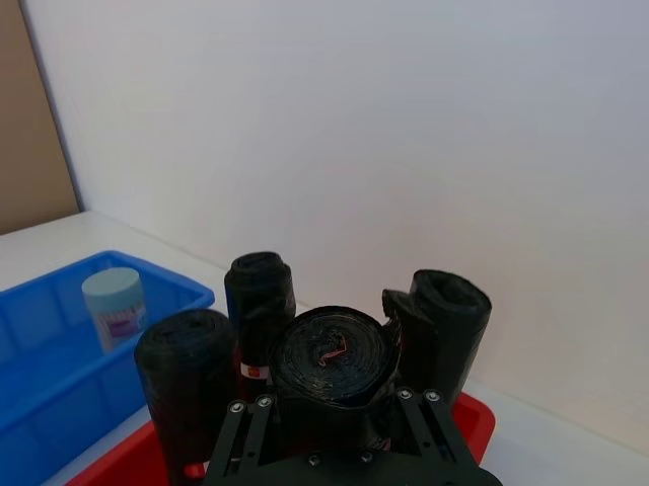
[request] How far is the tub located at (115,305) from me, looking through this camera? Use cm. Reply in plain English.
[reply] The tub located at (115,305) is at a depth of 35.9 centimetres.
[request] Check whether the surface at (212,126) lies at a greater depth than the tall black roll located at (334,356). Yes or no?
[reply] Yes.
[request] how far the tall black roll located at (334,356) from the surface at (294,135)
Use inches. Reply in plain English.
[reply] Between the tall black roll located at (334,356) and the surface at (294,135), the distance is 11.9 inches.
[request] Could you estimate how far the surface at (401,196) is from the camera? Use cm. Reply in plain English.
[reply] The distance between the lens and the surface at (401,196) is 34.8 centimetres.
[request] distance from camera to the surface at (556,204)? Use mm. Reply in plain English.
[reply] Relative to the camera, the surface at (556,204) sits at a depth of 275 millimetres.
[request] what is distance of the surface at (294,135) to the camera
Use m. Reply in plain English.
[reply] The distance from the camera to the surface at (294,135) is 0.396 metres.
